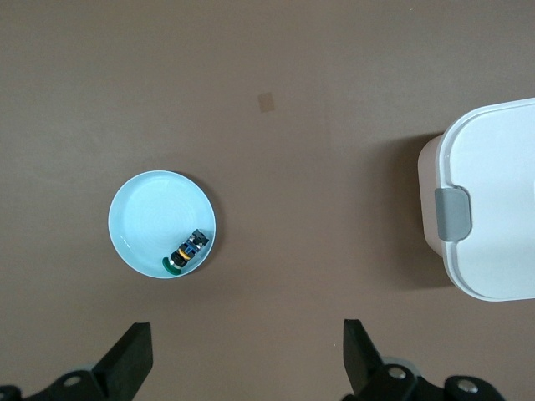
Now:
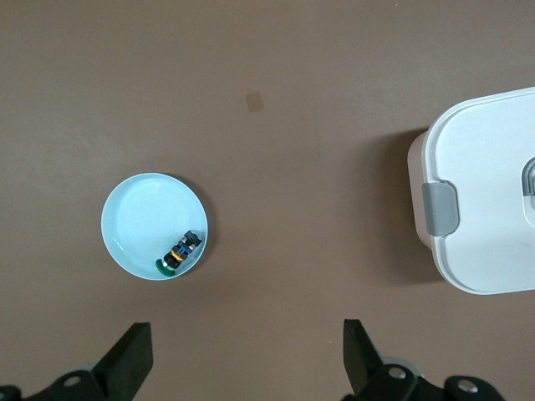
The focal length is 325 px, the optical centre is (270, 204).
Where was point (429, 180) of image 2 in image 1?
[442, 186]
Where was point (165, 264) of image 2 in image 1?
[171, 262]
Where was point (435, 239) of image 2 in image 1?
[447, 244]
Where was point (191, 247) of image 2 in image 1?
[198, 246]
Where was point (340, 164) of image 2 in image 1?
[350, 167]
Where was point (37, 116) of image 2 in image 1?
[46, 110]
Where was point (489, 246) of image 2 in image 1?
[500, 252]
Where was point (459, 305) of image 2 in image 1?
[464, 311]
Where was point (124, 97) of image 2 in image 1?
[135, 94]
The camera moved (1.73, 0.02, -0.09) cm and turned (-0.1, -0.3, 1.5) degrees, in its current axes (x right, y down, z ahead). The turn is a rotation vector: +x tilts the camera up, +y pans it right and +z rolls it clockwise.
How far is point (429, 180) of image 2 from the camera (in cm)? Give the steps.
Match in image 1: (442, 186)
Lens distortion: small
Corrected for the turn = (442, 186) rotated by (0.1, 0.3, -1.5) degrees = (444, 181)
Shift in x = 444 - 429 = 15 px
Pixels from centre = 444 - 270 = 174 px
Depth = (focal length * move right - pixels from centre * move ahead) / shift = (325 * 1.73 - 174 * (-0.09)) / 15 = (562.25 - (-15.66)) / 15 = 577.91 / 15 = 38.5 cm
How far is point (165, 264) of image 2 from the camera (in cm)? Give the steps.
Match in image 1: (171, 262)
Lens distortion: small
Corrected for the turn = (171, 262) rotated by (0.1, 0.3, -1.5) degrees = (174, 264)
Shift in x = 174 - 165 = 9 px, too small to triangulate
Estimated depth ≈ 53.7 cm
